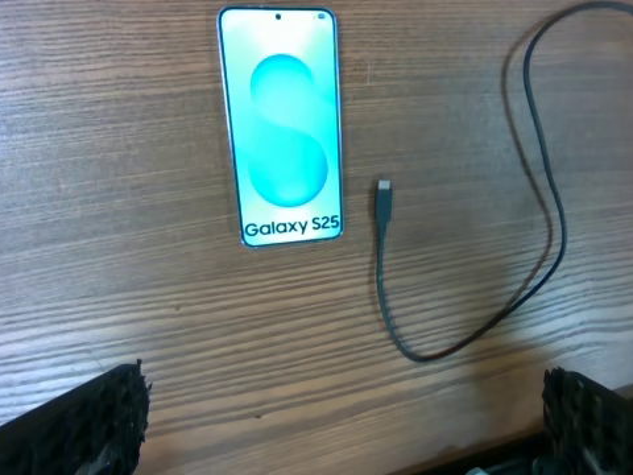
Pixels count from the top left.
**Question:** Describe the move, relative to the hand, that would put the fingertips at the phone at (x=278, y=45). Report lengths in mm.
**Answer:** Left: 45 millimetres, then up: 64 millimetres, then forward: 208 millimetres.

